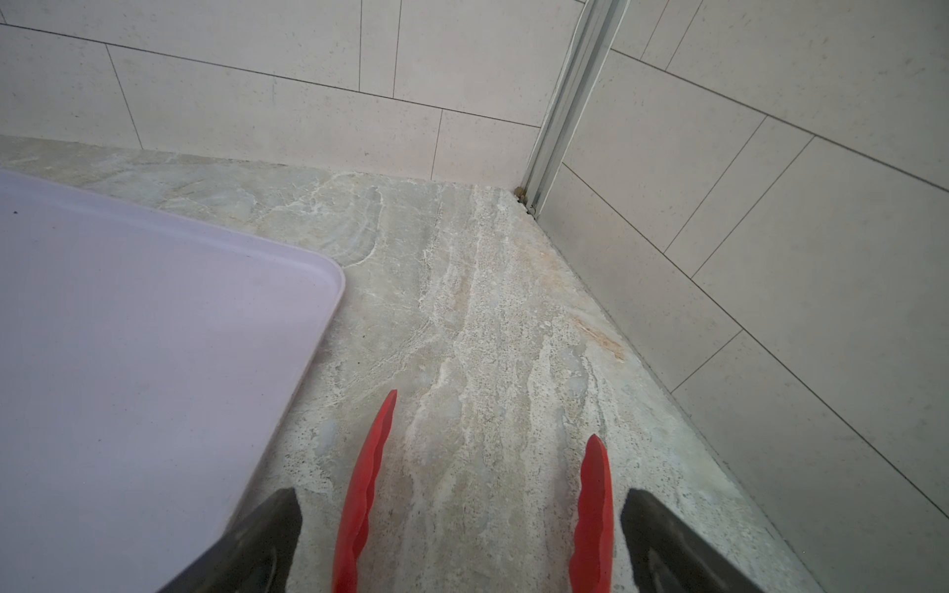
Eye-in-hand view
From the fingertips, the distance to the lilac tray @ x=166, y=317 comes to 8.3 in.
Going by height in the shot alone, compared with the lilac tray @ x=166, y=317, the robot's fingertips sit lower.
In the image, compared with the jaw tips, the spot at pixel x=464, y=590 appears lower.
